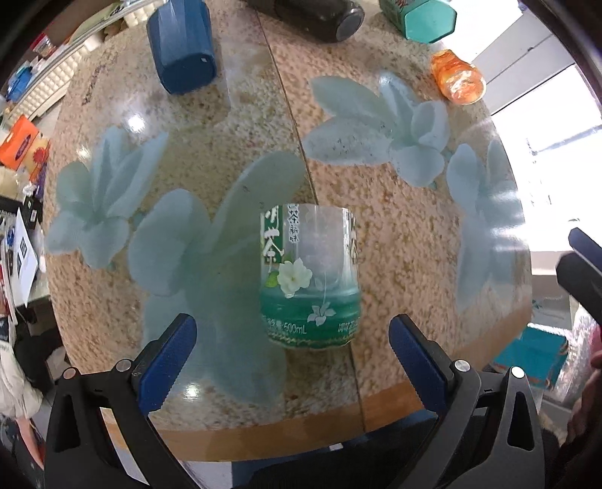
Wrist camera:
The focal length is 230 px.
From this vantage point, how far off is the spot at pixel [151, 265]? (Unit: inches) No need to be exact. 7 inches.
Would you say the spot at pixel [230, 71] sits under 16 inches away from the camera? Yep.
What's the distance from my viewpoint to the green-labelled tea bottle located at [310, 278]? (Unit: inches) No need to be exact. 5 inches.
In this photo, does the spot at pixel [229, 94] lie less than 6 inches from the point the shot was taken from? Nope.
between the spot at pixel [122, 122] and the spot at pixel [458, 112] which is further from camera The spot at pixel [458, 112].
Which is nearer to the camera, would you say: the spot at pixel [301, 225] or the spot at pixel [255, 135]? The spot at pixel [301, 225].
how far is it the spot at pixel [151, 265] to the green-labelled tea bottle located at [310, 278]
(Unit: inches) No need to be exact. 6 inches.
